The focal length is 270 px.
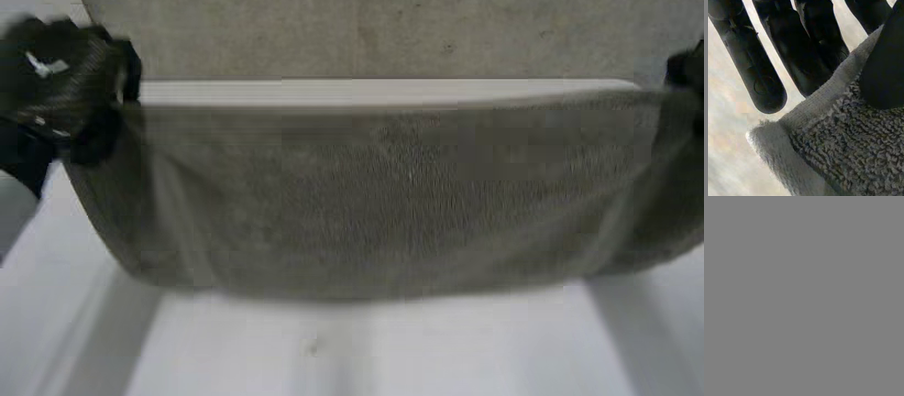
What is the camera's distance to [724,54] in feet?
2.334

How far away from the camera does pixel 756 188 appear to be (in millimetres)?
681

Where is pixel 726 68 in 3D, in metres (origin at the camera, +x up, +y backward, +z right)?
(0.073, -0.710, -0.193)

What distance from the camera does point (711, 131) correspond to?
2.281ft

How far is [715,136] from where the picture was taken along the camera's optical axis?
27.31 inches

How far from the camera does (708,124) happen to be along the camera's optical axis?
27.43 inches

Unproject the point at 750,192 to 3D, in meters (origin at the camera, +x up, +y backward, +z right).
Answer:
(-0.229, -0.680, -0.132)

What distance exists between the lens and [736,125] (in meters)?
0.697

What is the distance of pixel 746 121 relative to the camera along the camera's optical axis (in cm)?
69.9

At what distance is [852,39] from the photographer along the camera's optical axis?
2.410 feet

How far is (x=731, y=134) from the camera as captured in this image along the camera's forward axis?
695mm
